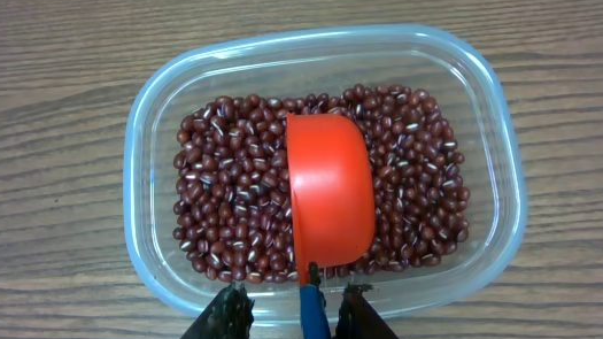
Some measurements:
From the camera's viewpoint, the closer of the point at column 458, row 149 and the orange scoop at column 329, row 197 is the orange scoop at column 329, row 197.
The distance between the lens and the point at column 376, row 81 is 186mm.
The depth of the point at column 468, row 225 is 164mm.
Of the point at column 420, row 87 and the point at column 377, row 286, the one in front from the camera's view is the point at column 377, row 286.
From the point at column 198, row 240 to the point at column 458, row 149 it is 129mm.
